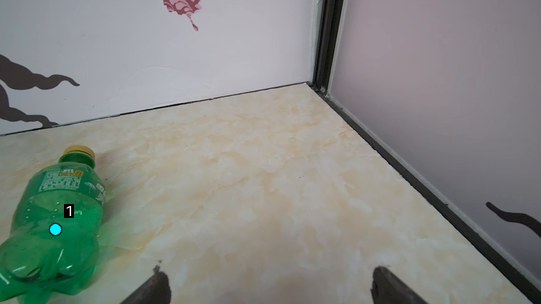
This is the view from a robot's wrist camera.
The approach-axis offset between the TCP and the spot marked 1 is 2.6 inches.
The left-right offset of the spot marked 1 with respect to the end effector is 6.8 inches to the left.
